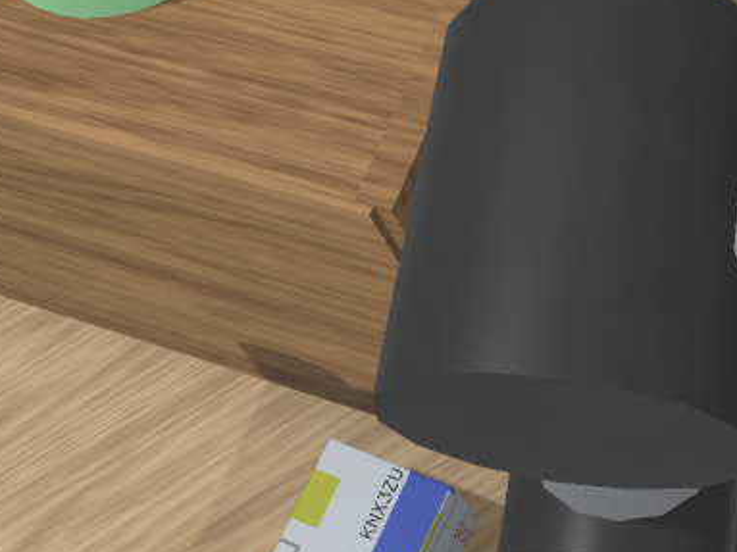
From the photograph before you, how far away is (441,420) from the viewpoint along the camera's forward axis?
29.8 centimetres

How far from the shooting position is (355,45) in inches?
17.22

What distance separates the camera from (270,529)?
708mm

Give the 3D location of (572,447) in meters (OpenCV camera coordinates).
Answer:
(0.050, 0.042, 0.299)

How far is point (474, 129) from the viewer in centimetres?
28.8

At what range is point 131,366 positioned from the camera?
776mm

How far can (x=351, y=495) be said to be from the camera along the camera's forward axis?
0.63m

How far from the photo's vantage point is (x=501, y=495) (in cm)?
67.8

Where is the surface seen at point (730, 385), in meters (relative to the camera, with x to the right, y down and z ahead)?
(0.079, 0.024, 0.261)

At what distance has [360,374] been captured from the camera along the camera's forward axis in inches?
24.88

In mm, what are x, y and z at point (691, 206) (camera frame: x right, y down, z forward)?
(71, -16, 267)

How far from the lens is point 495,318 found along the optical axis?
0.26m
